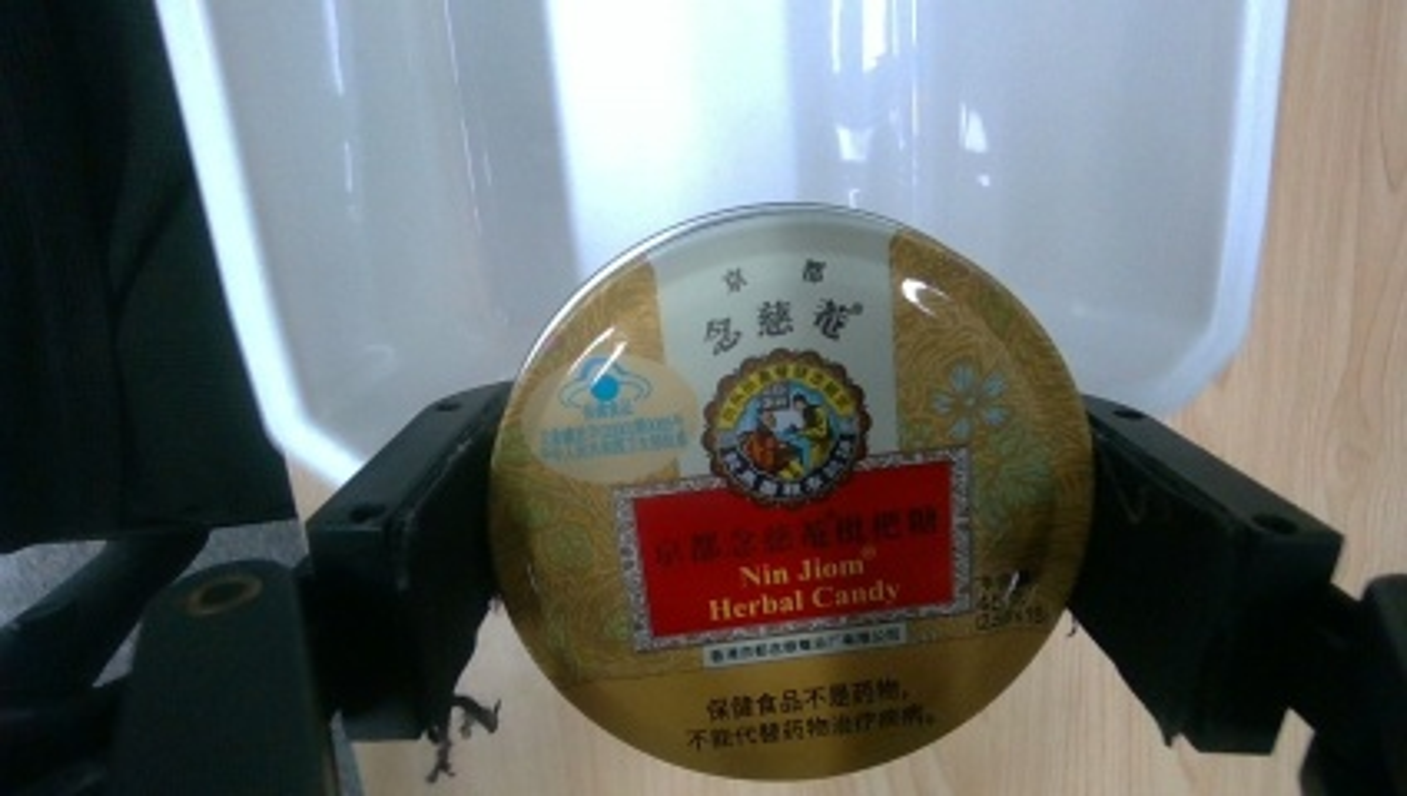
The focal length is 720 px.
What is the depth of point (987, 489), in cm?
8.1
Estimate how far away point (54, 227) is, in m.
0.265
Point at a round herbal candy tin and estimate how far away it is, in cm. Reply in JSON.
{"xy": [794, 482], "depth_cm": 7.9}
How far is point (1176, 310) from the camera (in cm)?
26.9
